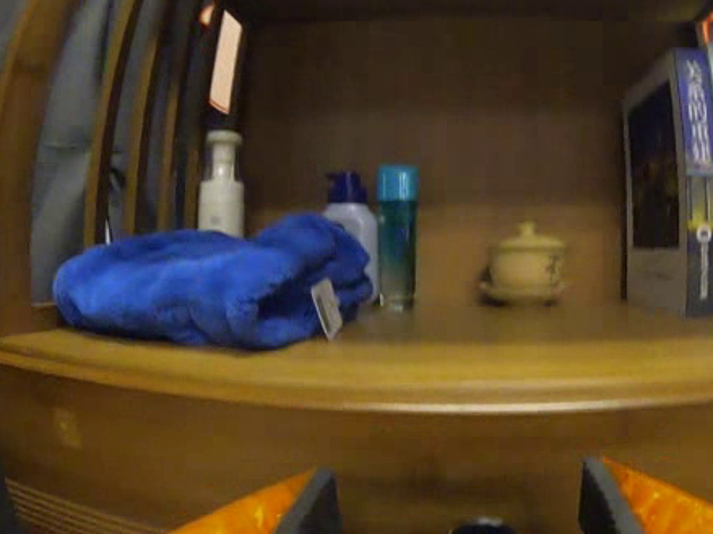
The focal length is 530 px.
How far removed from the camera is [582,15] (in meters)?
0.515

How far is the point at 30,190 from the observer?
0.284 meters

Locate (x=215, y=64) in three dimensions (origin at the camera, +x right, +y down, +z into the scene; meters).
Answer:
(-0.159, -0.243, 0.516)

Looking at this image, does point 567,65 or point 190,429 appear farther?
point 567,65

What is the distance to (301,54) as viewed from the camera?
1.936 feet

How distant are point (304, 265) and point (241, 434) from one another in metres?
0.127

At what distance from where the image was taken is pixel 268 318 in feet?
0.907

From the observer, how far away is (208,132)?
1.700 feet

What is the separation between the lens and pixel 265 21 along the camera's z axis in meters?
0.582

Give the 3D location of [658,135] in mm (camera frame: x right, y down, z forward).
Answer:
(259, -135, 398)

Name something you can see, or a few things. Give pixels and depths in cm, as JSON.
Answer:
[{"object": "folded towel", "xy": [211, 281], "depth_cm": 26.4}, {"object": "wooden cabinet", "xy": [463, 453], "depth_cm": 19.8}, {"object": "table", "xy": [543, 349], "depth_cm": 26.7}, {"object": "lidded cup", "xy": [527, 265], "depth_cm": 46.0}]

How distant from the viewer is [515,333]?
32.6 cm

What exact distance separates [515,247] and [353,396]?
0.301 metres

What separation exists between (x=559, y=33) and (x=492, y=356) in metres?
0.484

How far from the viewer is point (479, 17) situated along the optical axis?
549 millimetres

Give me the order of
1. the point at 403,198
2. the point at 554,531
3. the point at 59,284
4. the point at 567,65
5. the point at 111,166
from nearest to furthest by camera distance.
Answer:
the point at 554,531 → the point at 59,284 → the point at 111,166 → the point at 403,198 → the point at 567,65

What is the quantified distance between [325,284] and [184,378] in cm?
13.3

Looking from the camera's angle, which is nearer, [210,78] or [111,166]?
[111,166]
